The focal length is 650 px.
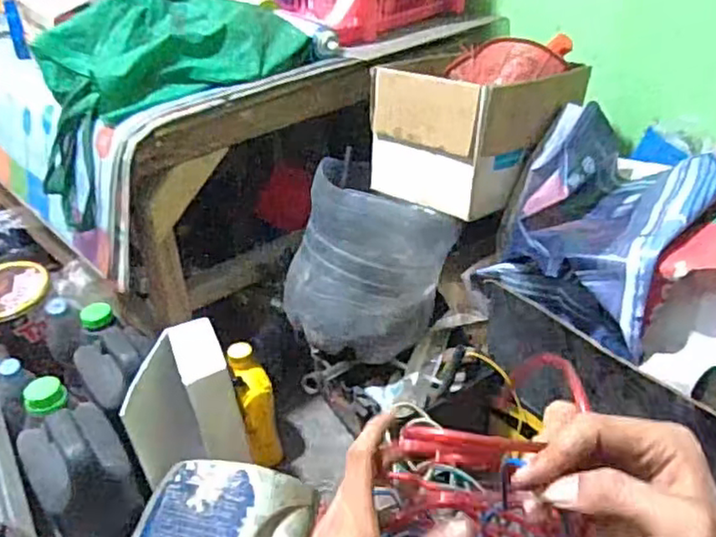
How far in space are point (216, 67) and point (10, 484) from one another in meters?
0.652

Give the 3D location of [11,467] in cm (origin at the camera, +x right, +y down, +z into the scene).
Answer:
(-49.8, 28.6, 90.7)

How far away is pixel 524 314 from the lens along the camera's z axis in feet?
3.023

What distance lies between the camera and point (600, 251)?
0.772 m

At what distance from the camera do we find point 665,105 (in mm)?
1042

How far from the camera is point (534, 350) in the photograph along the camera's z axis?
0.919 m

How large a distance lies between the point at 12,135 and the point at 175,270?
0.432 m

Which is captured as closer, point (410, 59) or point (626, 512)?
point (626, 512)

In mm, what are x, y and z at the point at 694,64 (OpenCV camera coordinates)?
(492, -299, 995)

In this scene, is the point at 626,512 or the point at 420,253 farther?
the point at 420,253

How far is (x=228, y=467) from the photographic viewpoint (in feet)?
2.586

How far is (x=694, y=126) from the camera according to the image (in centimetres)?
97.6

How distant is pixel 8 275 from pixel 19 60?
409 millimetres

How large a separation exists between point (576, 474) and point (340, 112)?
0.800 metres

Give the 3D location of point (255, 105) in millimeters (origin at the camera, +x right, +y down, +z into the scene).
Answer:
(-148, -235, 934)

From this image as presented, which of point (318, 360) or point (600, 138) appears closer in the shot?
point (600, 138)

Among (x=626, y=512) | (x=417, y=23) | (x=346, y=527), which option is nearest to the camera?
(x=626, y=512)

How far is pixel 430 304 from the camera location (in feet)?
3.388

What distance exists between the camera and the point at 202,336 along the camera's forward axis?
34.59 inches

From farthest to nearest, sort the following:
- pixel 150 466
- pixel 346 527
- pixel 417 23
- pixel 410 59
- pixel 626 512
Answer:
pixel 417 23 > pixel 410 59 > pixel 150 466 > pixel 346 527 > pixel 626 512

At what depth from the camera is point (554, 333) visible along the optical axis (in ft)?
2.909

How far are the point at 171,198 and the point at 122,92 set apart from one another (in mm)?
159

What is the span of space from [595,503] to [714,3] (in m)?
0.892
